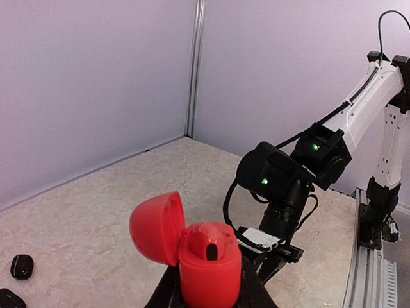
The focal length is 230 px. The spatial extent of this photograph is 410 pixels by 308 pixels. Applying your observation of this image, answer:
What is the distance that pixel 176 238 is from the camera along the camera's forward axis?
2.90 inches

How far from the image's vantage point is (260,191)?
0.304 metres

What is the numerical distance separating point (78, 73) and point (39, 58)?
0.124 meters

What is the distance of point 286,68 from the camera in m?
0.708

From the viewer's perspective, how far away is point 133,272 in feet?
1.129

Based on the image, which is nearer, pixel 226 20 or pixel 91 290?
pixel 91 290

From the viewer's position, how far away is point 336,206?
575 mm

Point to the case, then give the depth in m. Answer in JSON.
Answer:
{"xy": [208, 269], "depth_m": 0.061}

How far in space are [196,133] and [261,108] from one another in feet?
1.097

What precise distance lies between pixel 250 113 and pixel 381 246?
635 millimetres

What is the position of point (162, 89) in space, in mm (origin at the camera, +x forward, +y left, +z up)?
(818, 161, 243)

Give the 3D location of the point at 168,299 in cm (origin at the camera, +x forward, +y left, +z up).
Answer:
(5.8, 1.1, -4.3)

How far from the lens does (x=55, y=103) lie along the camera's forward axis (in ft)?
1.628

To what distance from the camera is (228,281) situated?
6.1 cm

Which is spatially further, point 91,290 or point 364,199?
point 364,199

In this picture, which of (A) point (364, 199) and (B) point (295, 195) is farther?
(A) point (364, 199)

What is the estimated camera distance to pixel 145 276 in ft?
1.118

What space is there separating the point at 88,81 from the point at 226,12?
1.874 feet
